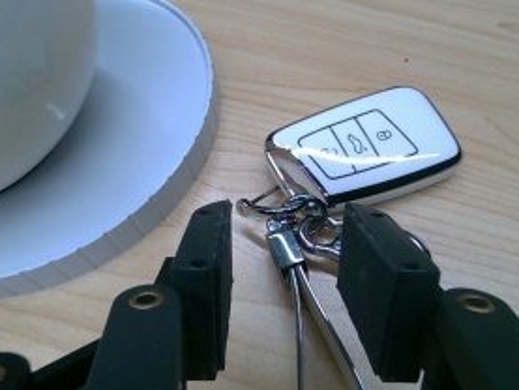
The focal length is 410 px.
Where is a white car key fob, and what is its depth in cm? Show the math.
Location: (370, 150)
Endpoints: (278, 180), (445, 125)
Apparent span = √((445 − 278)² + (180 − 125)²) = 176 px
Physical span ≈ 6.5 cm
Distance from the camera = focal length × physical span ÷ apparent span = 410 × 6.5 ÷ 176 = 15.1 cm
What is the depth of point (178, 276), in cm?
7.6
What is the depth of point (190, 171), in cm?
15.9
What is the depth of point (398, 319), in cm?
7.6
